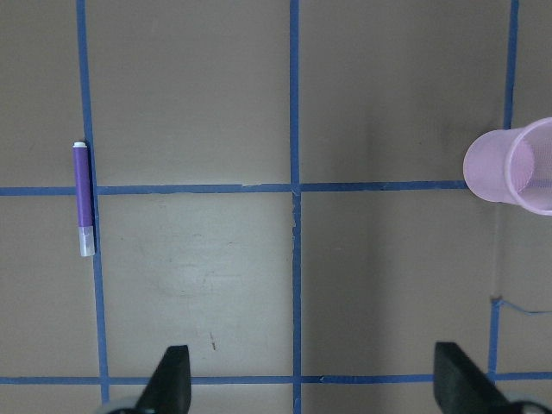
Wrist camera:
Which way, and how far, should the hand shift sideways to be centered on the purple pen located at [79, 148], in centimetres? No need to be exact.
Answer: About 24 centimetres to the left, I think.
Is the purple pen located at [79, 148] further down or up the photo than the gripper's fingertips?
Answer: In the photo, the purple pen located at [79, 148] appears further up.
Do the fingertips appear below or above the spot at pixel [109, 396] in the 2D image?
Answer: In the 2D image, the fingertips are above the spot at pixel [109, 396].
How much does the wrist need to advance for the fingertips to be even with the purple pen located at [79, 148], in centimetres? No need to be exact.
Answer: Roughly 31 centimetres.
